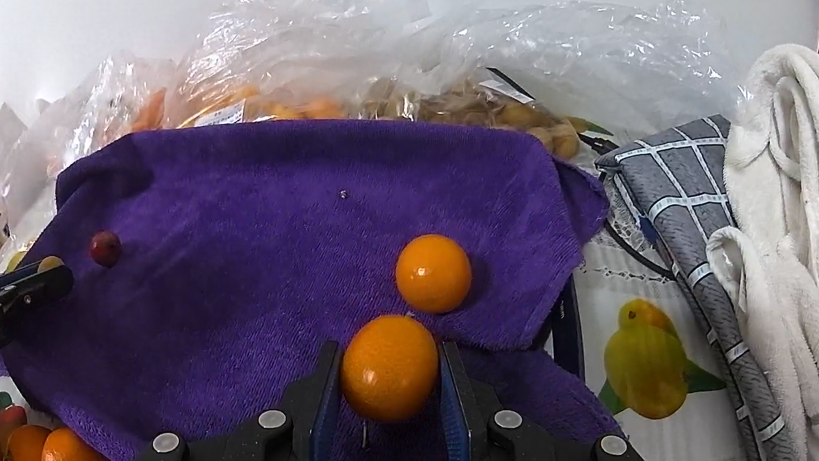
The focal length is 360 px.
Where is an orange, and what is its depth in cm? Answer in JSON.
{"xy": [390, 359], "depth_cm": 10.0}
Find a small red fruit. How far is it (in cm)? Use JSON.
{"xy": [105, 250], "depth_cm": 17.3}
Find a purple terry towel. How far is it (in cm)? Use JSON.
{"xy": [265, 240], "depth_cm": 18.7}
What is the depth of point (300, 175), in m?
0.22
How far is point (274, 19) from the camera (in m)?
0.22
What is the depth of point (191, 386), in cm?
13.0
